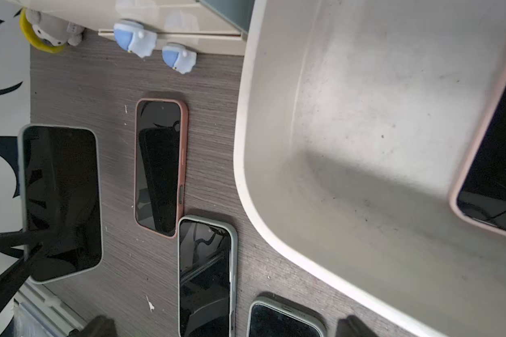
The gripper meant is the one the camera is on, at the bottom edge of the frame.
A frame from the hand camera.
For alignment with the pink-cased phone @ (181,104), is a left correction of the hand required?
yep
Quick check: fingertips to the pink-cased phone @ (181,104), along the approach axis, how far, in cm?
The pink-cased phone @ (181,104): 23.8cm.
